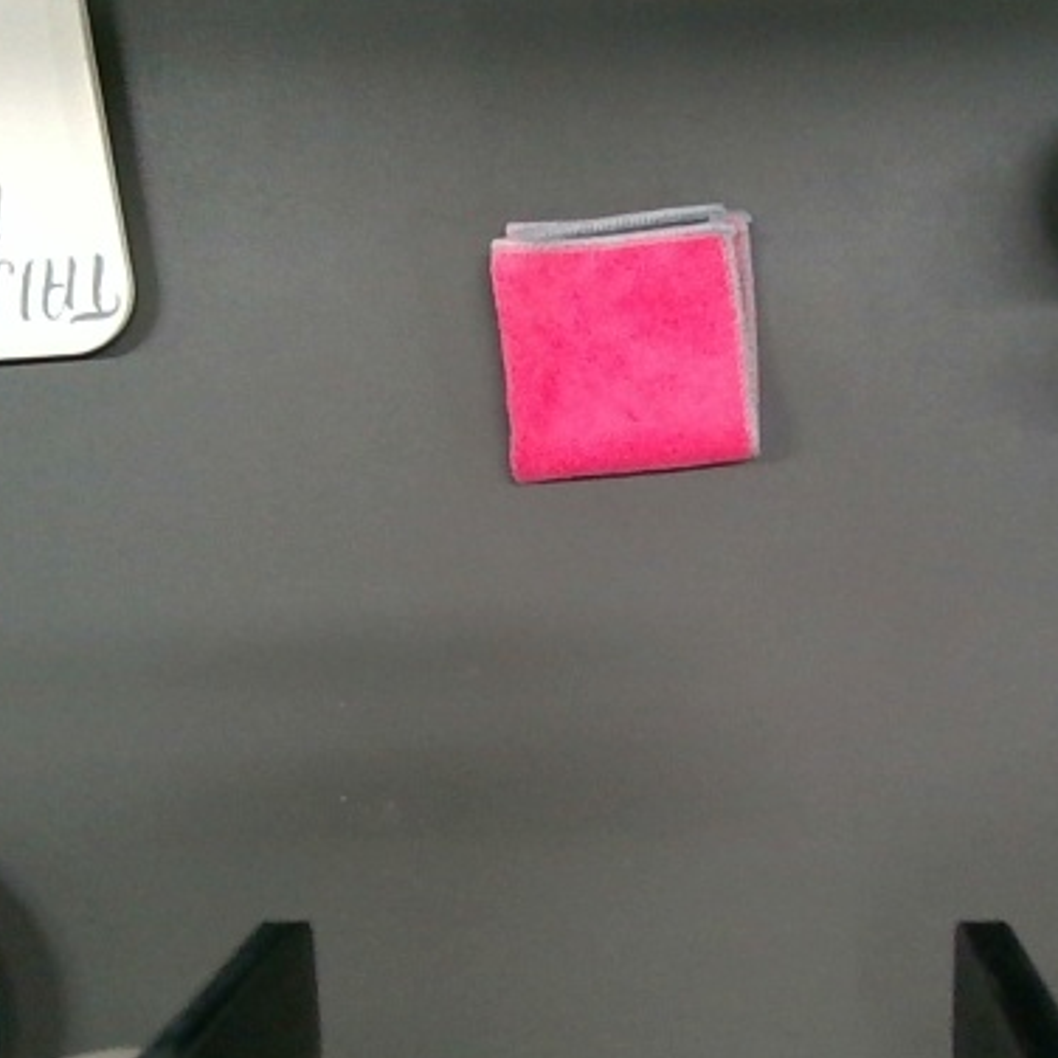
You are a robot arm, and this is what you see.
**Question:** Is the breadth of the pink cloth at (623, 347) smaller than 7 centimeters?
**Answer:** No.

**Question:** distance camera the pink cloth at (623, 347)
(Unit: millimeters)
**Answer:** 514 millimeters.

